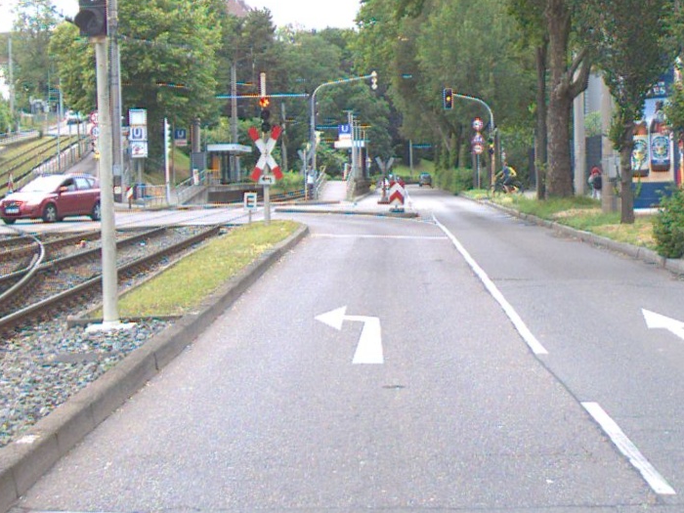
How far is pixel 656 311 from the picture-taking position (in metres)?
17.3

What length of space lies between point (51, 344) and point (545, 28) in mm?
39147

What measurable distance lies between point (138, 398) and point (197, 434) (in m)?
1.52

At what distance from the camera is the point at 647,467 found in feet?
26.8

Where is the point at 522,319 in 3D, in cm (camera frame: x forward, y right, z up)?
(1640, 188, -62)

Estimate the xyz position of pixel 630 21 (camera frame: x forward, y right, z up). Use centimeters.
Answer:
(3304, 612, 473)

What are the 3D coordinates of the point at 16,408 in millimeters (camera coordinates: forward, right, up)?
(9989, -2032, -904)

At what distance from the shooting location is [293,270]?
23380 millimetres

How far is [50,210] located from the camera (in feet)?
168

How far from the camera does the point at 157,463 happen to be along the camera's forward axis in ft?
27.6

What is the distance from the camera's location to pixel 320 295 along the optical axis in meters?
19.2

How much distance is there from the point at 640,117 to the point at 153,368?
2410 cm

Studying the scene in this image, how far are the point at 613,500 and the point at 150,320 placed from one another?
8305 mm

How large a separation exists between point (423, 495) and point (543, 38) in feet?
155

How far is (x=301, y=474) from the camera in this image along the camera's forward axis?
8124 mm

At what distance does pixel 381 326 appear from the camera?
1553 centimetres

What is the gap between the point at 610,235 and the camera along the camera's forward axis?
32517mm
